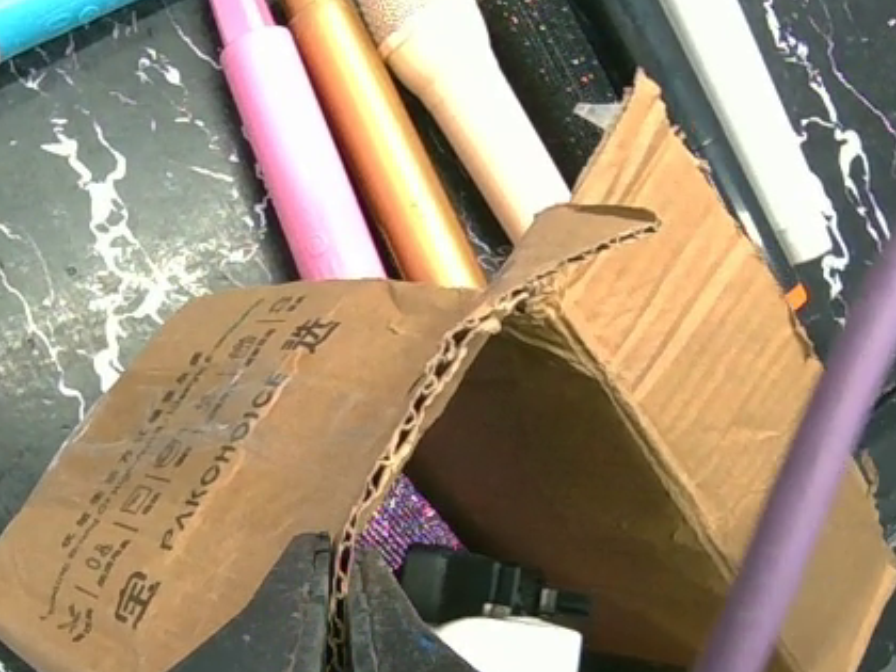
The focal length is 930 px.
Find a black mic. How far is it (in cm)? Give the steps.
Pixel: (545, 50)
Edges: (497, 56), (577, 11)
Span in pixels = √((577 - 497)² + (56 - 11)²) = 92 px
True span ≈ 4.3 cm
Depth = focal length × true span / span in pixels = 930 × 4.3 / 92 = 43.5 cm
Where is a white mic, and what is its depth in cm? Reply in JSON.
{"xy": [425, 24], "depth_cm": 39.0}
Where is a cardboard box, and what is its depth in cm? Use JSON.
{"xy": [583, 395], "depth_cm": 24.4}
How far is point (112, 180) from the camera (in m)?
0.38
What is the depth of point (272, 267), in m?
0.40
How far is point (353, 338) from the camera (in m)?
0.18
